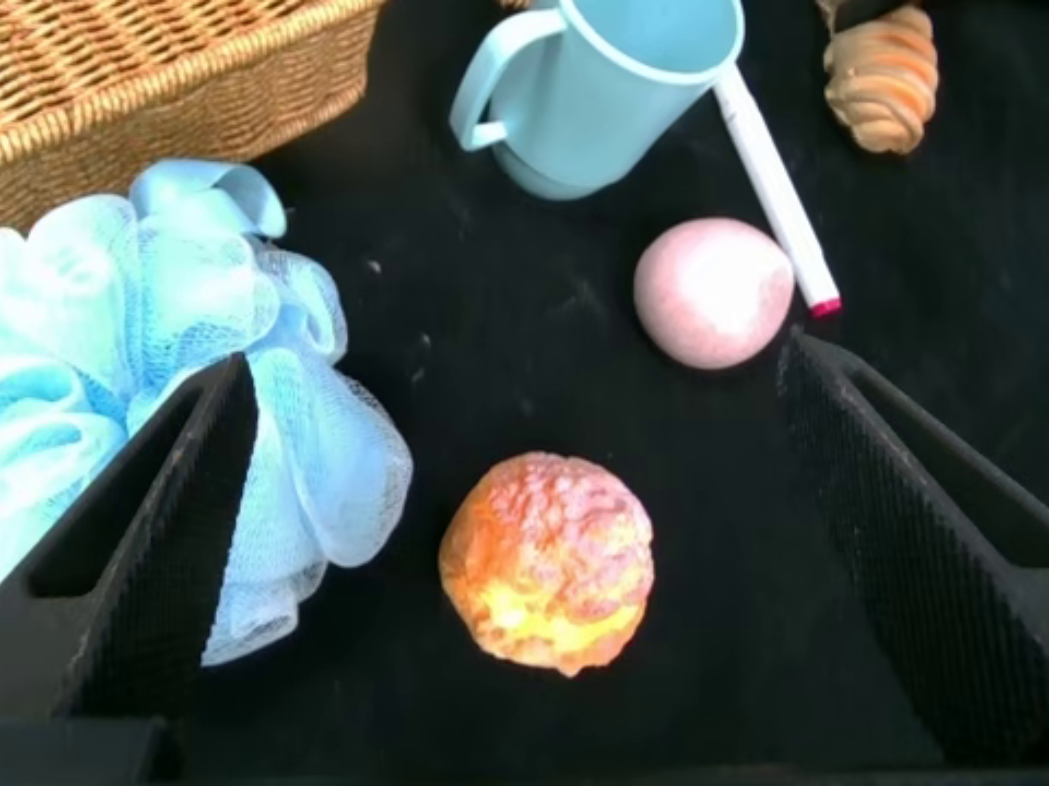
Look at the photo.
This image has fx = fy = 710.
**Question:** Width across the cream puff, please. Use a full sentence.
**Answer:** Measured across, the cream puff comes to 7.4 centimetres.

**Question:** Depth-wise, which is further back, the pouf or the cream puff? Use a full sentence.
**Answer:** Of the pouf and the cream puff, the more distant from the viewpoint is the cream puff.

**Question:** The pouf located at (57, 415) is how far from the cream puff located at (549, 560)? Use a full sentence.
**Answer:** Going straight from the cream puff to the pouf covers 14.6 centimetres.

